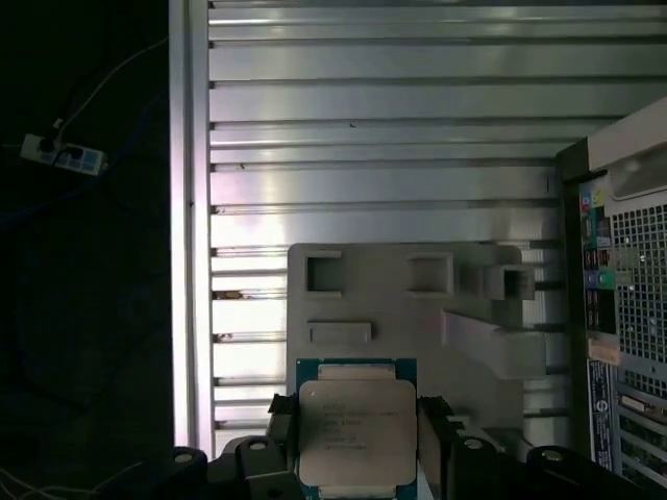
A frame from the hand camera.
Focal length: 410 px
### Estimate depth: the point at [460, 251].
38.3 cm

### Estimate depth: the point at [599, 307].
35.0 cm

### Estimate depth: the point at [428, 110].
39.3 cm

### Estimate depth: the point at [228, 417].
37.7 cm

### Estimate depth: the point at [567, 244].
37.2 cm

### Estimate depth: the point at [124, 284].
117.7 cm

